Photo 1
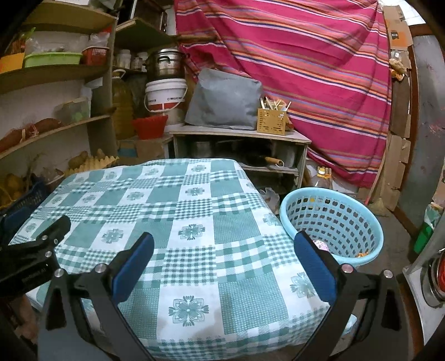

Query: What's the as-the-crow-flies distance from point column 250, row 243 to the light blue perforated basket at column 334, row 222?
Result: approx. 29.1 centimeters
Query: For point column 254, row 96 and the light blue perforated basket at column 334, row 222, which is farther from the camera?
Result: point column 254, row 96
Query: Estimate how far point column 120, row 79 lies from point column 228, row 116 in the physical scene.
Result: approx. 78.8 centimeters
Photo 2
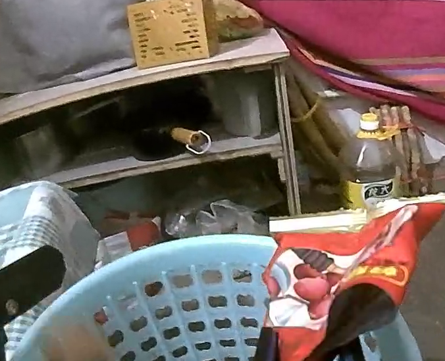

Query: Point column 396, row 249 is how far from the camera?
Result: approx. 10.4 centimeters
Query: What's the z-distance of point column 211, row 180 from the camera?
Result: approx. 107.9 centimeters
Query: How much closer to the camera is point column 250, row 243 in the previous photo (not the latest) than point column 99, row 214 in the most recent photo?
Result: 81.3 centimeters
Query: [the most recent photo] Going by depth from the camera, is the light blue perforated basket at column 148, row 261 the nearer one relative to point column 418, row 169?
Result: yep
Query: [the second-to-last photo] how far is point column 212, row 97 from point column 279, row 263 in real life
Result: approx. 91.0 centimeters
